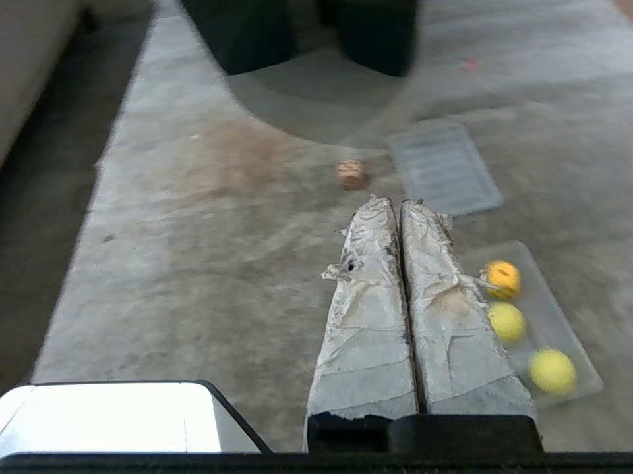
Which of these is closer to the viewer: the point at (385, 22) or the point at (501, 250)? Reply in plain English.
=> The nearer one is the point at (501, 250).
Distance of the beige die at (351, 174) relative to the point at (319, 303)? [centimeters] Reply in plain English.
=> It comes to 30.0 cm.
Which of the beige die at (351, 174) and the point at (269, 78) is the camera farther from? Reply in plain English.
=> The point at (269, 78) is further.
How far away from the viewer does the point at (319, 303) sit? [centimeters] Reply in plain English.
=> I'd estimate 81.2 cm.
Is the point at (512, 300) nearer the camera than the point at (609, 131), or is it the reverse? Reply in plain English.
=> That's the point at (512, 300).
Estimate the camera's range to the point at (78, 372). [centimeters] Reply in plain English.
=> Roughly 82.2 cm from the viewpoint.
